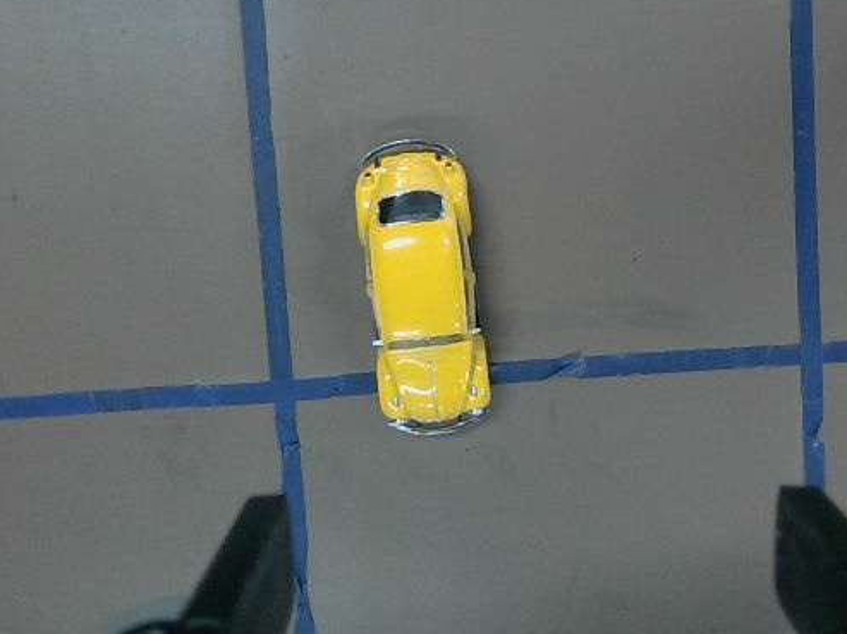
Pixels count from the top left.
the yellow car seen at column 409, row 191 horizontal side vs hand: left
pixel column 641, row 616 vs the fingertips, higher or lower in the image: lower
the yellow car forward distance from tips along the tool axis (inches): 6.7
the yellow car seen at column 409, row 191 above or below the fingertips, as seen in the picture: above
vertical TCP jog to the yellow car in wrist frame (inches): up 2.2
